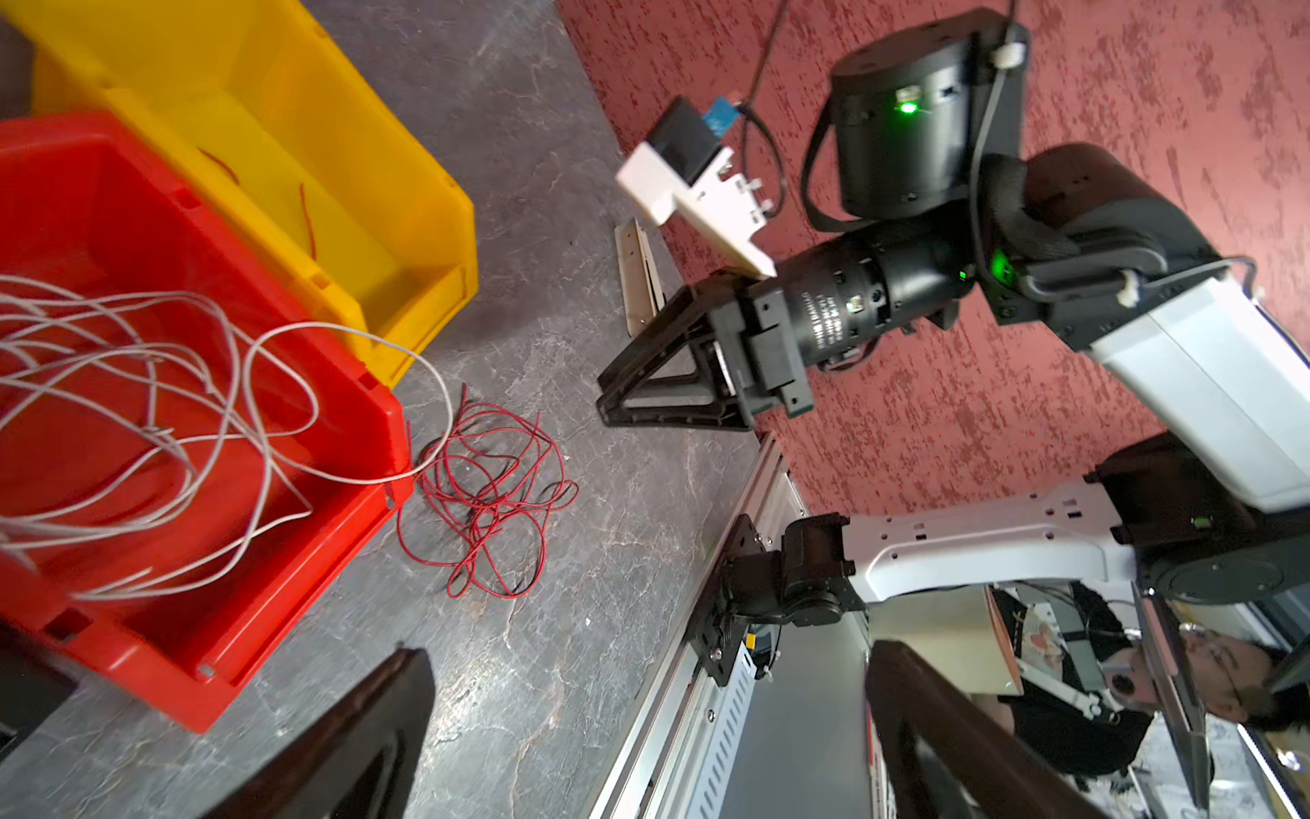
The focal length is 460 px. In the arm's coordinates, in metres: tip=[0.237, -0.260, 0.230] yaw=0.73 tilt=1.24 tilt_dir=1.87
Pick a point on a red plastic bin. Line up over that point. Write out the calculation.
Red plastic bin: pixel (106, 226)
Going straight down, the gripper lands at: (286, 696)
Error right in the image ≈ -0.132 m
Error up in the image ≈ 0.153 m
Image right, in the arm's axes = (cos(yaw), sin(yaw)) = (cos(0.73), sin(0.73)) = (0.745, 0.667)
Image up, in the arm's axes = (-sin(yaw), cos(yaw)) = (-0.667, 0.745)
Move = error right · image right + error up · image up = -0.132 · (0.745, 0.667) + 0.153 · (-0.667, 0.745) = (-0.200, 0.026) m
Goal = tip + move = (0.237, -0.260) + (-0.200, 0.026) = (0.037, -0.234) m
Distance to move = √((-0.200)² + 0.026²) = 0.202 m
Already lined up (within 0.02 m)? 0.202 ≥ 0.02, so no
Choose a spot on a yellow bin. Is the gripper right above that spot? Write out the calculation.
Yellow bin: pixel (229, 80)
Going straight down, the gripper lands at: (286, 696)
Error right in the image ≈ -0.139 m
Error up in the image ≈ 0.284 m
Image right, in the arm's axes = (cos(yaw), sin(yaw)) = (cos(0.73), sin(0.73)) = (0.745, 0.667)
Image up, in the arm's axes = (-sin(yaw), cos(yaw)) = (-0.667, 0.745)
Move = error right · image right + error up · image up = -0.139 · (0.745, 0.667) + 0.284 · (-0.667, 0.745) = (-0.293, 0.119) m
Goal = tip + move = (0.237, -0.260) + (-0.293, 0.119) = (-0.056, -0.141) m
Distance to move = √((-0.293)² + 0.119²) = 0.316 m
Lined up (within 0.02 m)? 0.316 ≥ 0.02, so no
